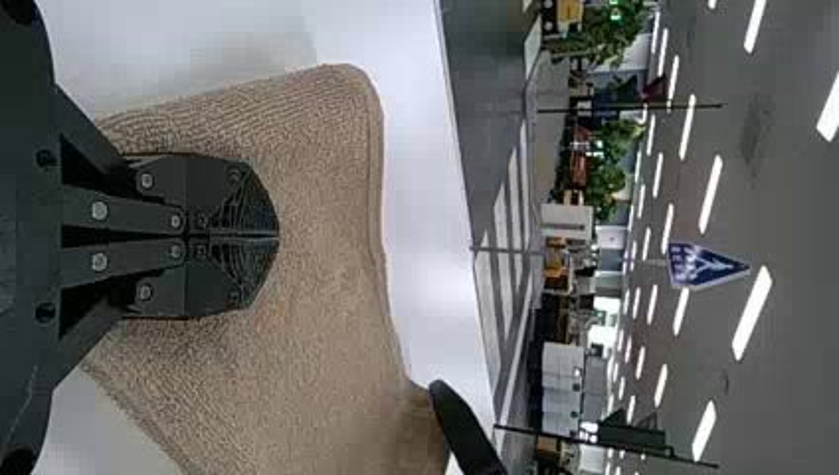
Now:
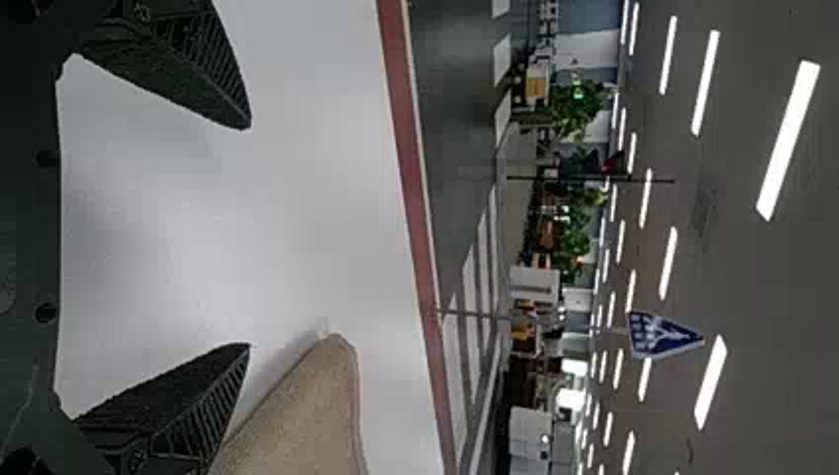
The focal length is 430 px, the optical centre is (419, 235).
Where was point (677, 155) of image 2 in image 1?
[726, 76]
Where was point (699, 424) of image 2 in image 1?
[737, 355]
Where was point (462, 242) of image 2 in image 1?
[492, 180]
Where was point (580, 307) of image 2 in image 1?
[613, 245]
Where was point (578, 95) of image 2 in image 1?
[616, 17]
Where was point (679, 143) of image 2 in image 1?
[729, 63]
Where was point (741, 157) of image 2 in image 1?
[802, 72]
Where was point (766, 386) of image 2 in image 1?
[814, 316]
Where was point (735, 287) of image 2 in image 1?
[784, 216]
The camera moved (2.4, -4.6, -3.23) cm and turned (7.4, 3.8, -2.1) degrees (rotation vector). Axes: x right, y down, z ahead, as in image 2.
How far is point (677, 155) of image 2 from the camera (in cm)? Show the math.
Match in image 1: (726, 76)
Lens distortion: small
Without the rotation = (726, 76) rotated by (-7.4, -3.8, 2.1) degrees = (679, 152)
Shift in y = 152 - 155 = -3 px, too small to triangulate
Depth ≈ 650.4 cm
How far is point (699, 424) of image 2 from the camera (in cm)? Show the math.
Match in image 1: (737, 355)
Lens distortion: small
Without the rotation = (737, 355) rotated by (-7.4, -3.8, 2.1) degrees = (703, 422)
Shift in x = 703 - 699 = 4 px, too small to triangulate
Depth ≈ 486.8 cm
